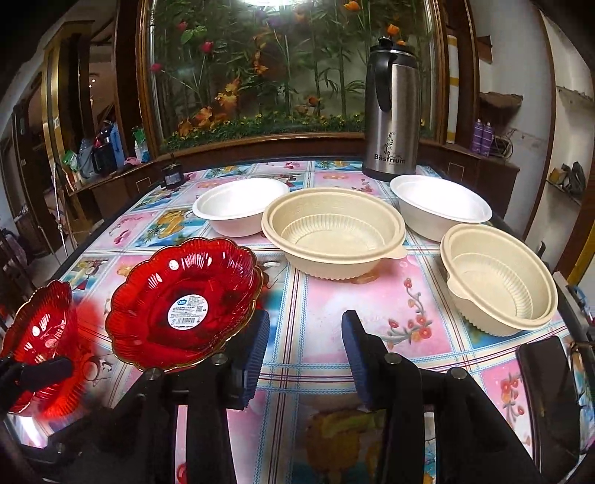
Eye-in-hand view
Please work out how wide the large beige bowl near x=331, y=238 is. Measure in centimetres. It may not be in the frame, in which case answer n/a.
Approx. 13.2 centimetres
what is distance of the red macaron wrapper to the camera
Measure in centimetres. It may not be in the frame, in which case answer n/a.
n/a
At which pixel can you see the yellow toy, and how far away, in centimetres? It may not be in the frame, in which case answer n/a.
n/a
